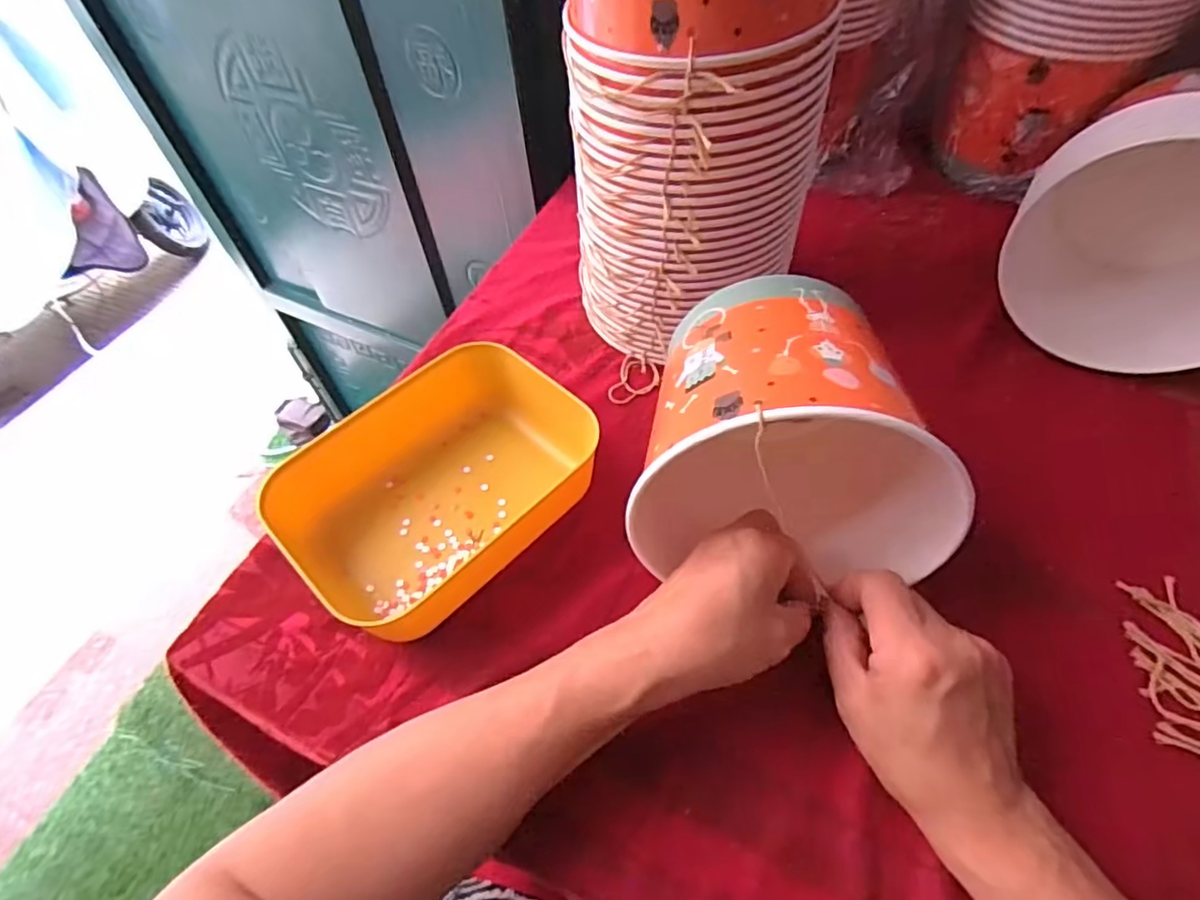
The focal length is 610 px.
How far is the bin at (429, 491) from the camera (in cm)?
40.3
